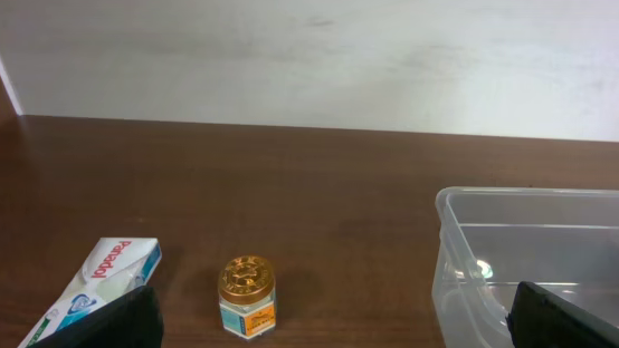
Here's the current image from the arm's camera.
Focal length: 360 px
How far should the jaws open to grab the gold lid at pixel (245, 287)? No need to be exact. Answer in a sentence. The true width of the gold lid at pixel (245, 287) is 39 mm.
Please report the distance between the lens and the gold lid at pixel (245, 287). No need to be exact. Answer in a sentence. The estimated depth of the gold lid at pixel (245, 287) from the camera is 254 mm.
